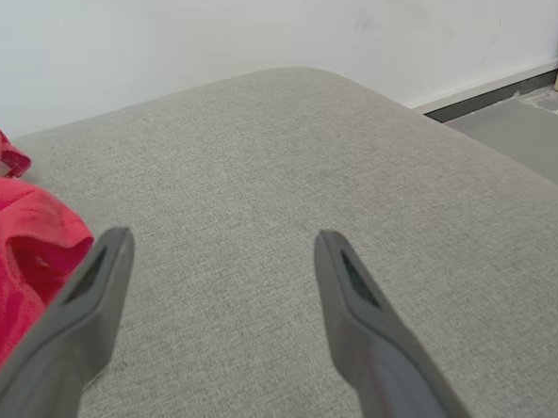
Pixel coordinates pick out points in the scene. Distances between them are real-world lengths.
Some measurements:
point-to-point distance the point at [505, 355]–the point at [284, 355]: 88 mm
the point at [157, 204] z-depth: 276 mm
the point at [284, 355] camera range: 195 mm
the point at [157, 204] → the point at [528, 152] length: 925 mm
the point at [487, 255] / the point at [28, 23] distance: 571 mm
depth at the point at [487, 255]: 241 mm
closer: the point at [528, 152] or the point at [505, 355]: the point at [505, 355]
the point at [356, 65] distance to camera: 826 mm
